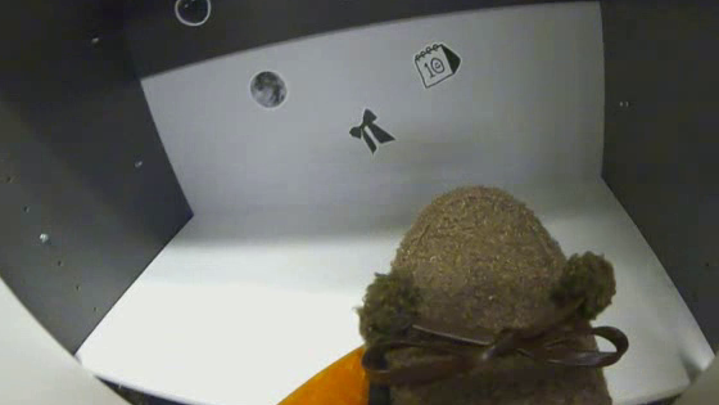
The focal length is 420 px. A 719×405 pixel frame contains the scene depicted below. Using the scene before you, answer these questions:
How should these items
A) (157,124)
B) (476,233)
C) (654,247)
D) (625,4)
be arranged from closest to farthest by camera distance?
1. (476,233)
2. (625,4)
3. (654,247)
4. (157,124)

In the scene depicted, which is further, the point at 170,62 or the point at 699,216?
the point at 170,62

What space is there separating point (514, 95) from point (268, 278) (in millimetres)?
307

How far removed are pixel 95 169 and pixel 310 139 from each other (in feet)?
0.765

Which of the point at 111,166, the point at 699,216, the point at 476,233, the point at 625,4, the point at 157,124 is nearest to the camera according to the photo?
the point at 476,233

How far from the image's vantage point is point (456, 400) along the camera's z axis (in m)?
0.095

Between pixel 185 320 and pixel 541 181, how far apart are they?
0.389m

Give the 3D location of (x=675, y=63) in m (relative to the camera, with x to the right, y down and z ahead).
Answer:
(0.200, -0.095, 0.190)

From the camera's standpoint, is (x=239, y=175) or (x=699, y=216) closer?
(x=699, y=216)

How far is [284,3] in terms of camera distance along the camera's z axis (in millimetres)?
355

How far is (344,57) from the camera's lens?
379 mm

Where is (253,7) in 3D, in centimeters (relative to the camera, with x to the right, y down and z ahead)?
(-11.1, -21.8, 36.1)

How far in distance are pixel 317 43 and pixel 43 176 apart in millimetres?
299

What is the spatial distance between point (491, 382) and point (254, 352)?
228 mm

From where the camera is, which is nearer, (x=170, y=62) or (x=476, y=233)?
(x=476, y=233)

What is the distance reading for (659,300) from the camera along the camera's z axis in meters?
0.228

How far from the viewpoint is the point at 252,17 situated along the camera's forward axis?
0.367 metres

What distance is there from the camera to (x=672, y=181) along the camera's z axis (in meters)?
0.228

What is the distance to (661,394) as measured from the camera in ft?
0.554

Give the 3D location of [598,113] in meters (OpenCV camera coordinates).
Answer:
(0.244, -0.098, 0.360)

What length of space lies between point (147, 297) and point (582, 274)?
387 millimetres

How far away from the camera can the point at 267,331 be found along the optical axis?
30.3cm

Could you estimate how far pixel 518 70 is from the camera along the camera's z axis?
0.356 metres
